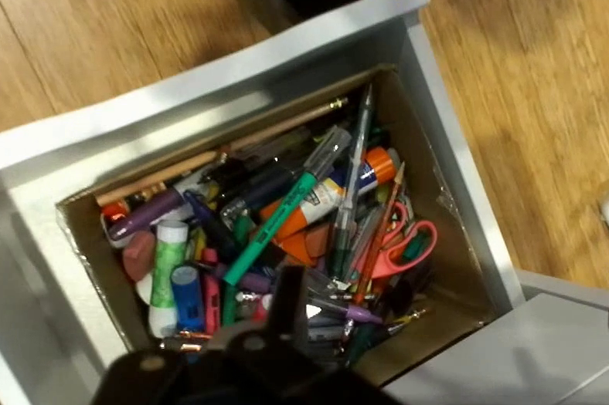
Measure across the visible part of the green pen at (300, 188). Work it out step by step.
Physical span ~ 13.3 cm
Endpoints: (232, 285), (344, 129)
Span in pixels = sqrt((344 - 232)**2 + (285 - 129)**2) = 192 px
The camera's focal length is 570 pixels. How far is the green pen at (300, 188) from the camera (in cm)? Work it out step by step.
Distance = focal length * physical span / span in pixels = 570 * 13.3 / 192 = 39.5 cm
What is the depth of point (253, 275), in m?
0.385
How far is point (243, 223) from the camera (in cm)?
39.6
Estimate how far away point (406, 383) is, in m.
0.347
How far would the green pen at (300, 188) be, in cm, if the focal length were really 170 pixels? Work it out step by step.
Distance = focal length * physical span / span in pixels = 170 * 13.3 / 192 = 11.8 cm
